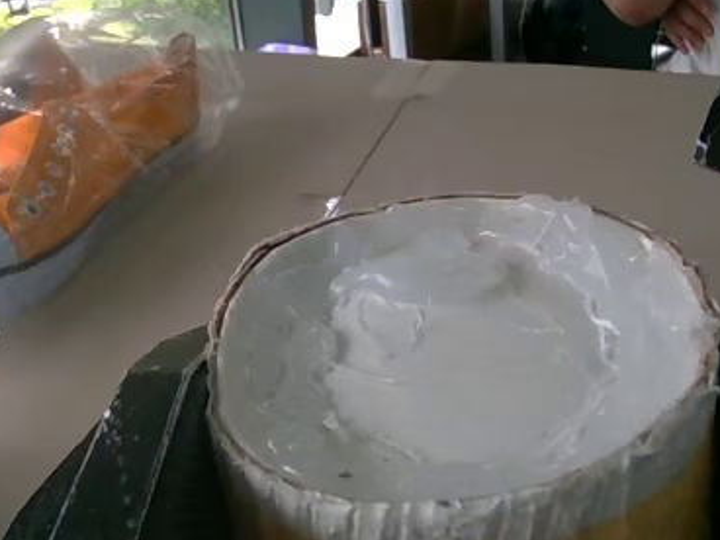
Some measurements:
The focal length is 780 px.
**Question:** Camera-to-point at (26, 364) range? Reply in plain English.
**Answer:** Roughly 0.348 meters.

**Question:** What's the distance to the point at (449, 100) from the camera position? Reply in plain English.
**Answer:** Close to 0.588 meters.

**Question:** Is the point at (245, 18) nearer the camera than the point at (57, 208), or is it the reverse? Reply in plain English.
**Answer:** The point at (57, 208) is closest.

**Question:** Tell me the distance from the viewpoint to the point at (323, 304). Reply in plain English.
**Answer:** It's 0.091 meters away.

**Question:** Between the point at (57, 208) and the point at (245, 18), how far is it? Reply in plain English.
**Answer:** The distance is about 0.784 meters.

